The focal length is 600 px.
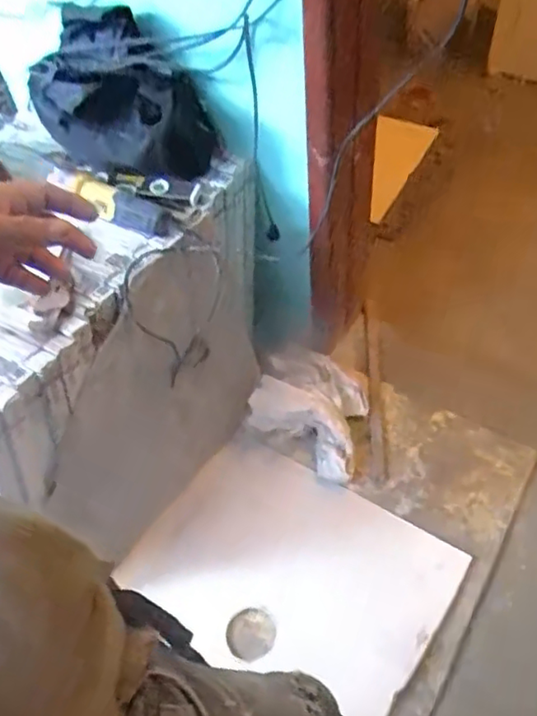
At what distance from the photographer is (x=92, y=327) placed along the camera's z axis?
3.483 feet

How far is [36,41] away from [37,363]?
73.5cm

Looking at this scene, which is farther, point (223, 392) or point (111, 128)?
point (223, 392)

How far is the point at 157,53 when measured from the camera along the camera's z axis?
42.79 inches

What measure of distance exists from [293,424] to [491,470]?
50.3 centimetres

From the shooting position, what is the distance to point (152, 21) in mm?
1111

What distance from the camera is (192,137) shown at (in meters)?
1.192

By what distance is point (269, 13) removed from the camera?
93.8 centimetres

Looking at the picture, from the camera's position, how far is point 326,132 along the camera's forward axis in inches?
44.32

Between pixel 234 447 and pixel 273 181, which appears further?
pixel 234 447

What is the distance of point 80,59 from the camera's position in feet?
3.738

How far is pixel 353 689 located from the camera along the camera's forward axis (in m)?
1.195

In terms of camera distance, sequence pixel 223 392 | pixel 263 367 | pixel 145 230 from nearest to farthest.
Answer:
pixel 145 230
pixel 223 392
pixel 263 367

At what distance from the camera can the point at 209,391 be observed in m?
1.304

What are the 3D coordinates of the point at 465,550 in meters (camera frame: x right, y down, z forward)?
(0.445, 0.434, 1.338)

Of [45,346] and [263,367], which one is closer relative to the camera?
[45,346]

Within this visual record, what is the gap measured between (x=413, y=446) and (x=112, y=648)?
1128 millimetres

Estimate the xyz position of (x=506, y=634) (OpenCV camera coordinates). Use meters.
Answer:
(0.502, 0.586, 1.247)

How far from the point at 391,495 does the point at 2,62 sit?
1326mm

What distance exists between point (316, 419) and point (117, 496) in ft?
1.578

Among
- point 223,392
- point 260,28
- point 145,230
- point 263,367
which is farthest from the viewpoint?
point 263,367

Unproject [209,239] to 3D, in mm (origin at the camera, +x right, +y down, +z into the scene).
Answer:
(-109, -218, 1129)
